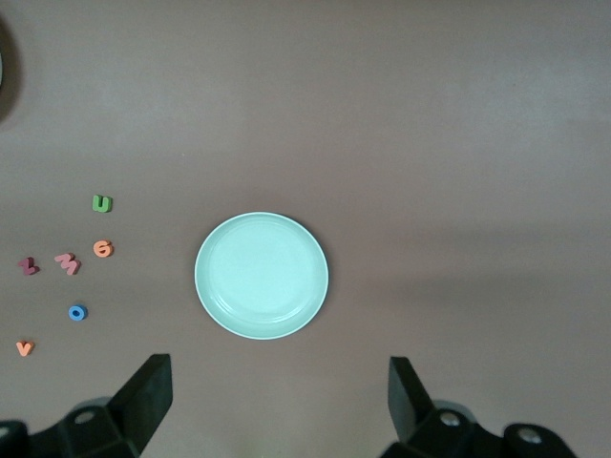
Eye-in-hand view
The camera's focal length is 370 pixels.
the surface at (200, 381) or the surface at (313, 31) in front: the surface at (313, 31)
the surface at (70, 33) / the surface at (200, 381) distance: 21.9 inches
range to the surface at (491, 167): 21.0 inches
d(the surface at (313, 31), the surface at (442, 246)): 14.1 inches
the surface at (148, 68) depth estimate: 20.3 inches
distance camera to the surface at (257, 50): 20.0 inches
